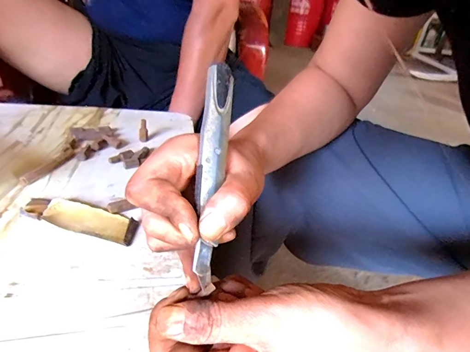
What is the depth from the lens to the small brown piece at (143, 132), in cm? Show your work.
Opposite edges: (143, 118), (143, 142)
Real span parallel to the image plane ≈ 3.1 cm
Apparent span = 142 - 118 = 24 px
Focal length ≈ 330 px
Distance from the camera = focal length × real span / apparent span = 330 × 3.1 / 24 = 42.6 cm
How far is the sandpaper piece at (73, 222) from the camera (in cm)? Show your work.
Opposite edges: (27, 203), (136, 232)
Real span parallel to the image plane ≈ 10.0 cm
Apparent span = √((136 - 27)² + (232 - 203)²) = 113 px
Distance from the camera = focal length × real span / apparent span = 330 × 10.0 / 113 = 29.2 cm
